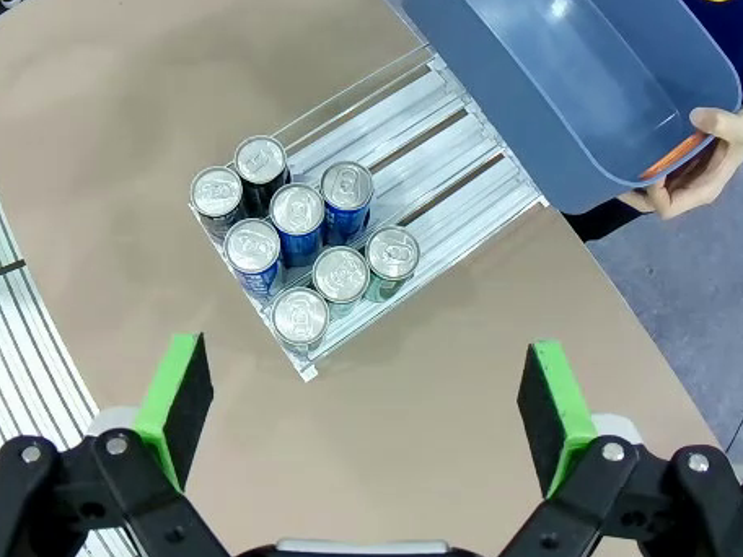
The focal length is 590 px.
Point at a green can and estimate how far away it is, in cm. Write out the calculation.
Pixel: (391, 251)
Edges: (369, 264), (416, 264)
Size in the image = 416 - 369 = 47 px
Real size ~ 4.3 cm
Distance = focal length * real size / size in the image = 590 * 4.3 / 47 = 54.0 cm
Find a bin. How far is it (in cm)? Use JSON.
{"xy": [579, 52], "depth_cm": 52.0}
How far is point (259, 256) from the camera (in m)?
0.524
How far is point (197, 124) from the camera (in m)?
0.721
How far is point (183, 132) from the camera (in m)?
0.715
